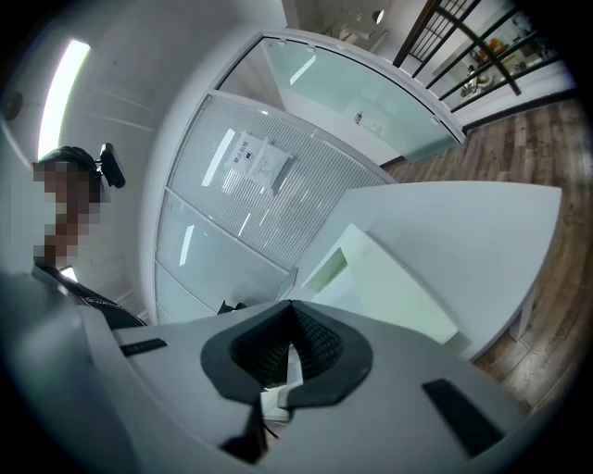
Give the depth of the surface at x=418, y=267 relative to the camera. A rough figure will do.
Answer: About 0.16 m from the camera.
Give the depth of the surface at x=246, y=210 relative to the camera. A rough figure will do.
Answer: About 1.18 m from the camera.
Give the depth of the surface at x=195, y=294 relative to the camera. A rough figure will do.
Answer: About 1.53 m from the camera.
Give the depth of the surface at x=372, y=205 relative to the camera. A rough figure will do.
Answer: About 0.44 m from the camera.
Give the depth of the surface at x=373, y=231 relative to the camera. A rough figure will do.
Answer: About 0.34 m from the camera.
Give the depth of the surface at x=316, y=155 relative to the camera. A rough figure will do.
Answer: About 1.01 m from the camera.
